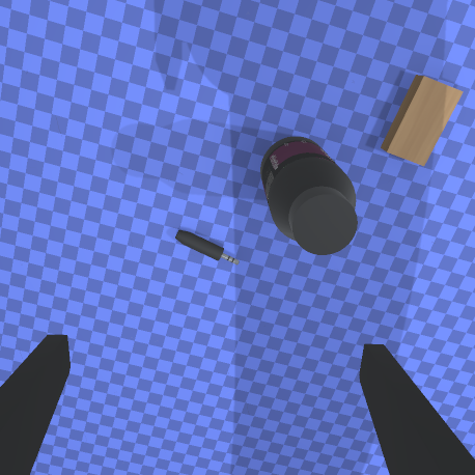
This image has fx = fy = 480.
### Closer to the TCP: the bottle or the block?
bottle

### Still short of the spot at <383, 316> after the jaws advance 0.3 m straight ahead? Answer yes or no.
No

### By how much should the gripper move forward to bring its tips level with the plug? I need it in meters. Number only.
0.198

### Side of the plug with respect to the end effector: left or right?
left

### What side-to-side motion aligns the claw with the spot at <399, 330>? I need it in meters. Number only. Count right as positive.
0.134

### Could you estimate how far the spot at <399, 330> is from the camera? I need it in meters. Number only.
0.364

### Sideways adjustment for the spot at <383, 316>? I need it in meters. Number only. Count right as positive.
0.120

